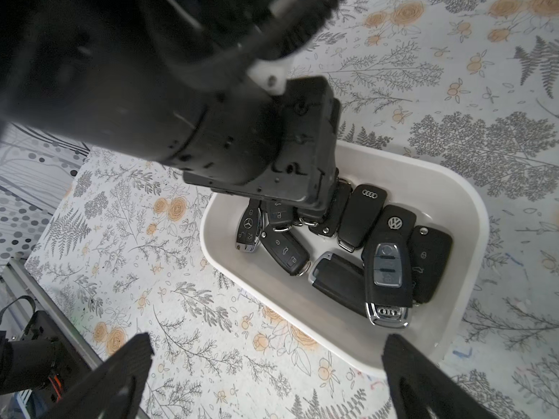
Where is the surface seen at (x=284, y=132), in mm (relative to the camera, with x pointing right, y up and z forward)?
(2, 42, 142)

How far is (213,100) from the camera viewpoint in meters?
0.10

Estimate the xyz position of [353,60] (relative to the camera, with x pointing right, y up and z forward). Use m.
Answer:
(0.107, 0.202, 0.358)

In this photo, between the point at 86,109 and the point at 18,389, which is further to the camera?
the point at 18,389

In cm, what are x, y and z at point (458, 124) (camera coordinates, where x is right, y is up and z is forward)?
(19.6, 8.7, 27.6)

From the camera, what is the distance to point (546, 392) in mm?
189

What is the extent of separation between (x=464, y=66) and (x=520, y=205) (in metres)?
0.16

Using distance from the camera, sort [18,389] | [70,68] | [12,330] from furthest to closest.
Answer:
[12,330], [18,389], [70,68]

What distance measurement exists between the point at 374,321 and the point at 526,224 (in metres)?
0.16

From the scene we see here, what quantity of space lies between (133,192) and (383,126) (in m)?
0.43

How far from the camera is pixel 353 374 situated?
0.769 ft

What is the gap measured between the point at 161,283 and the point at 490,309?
381mm

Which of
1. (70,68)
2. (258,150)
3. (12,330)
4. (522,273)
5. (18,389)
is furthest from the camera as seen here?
(12,330)

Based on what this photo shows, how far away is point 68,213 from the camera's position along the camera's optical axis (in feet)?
1.65

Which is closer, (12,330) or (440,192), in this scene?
(440,192)

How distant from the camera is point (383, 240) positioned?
9.48 inches

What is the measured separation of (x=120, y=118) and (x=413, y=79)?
34.8 cm

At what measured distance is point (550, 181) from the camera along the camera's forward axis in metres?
0.23

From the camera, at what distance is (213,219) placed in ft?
0.94

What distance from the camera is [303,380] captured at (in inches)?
9.69

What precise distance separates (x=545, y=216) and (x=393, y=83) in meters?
0.20

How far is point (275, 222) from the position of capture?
0.920 feet

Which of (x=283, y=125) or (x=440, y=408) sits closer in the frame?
(x=440, y=408)
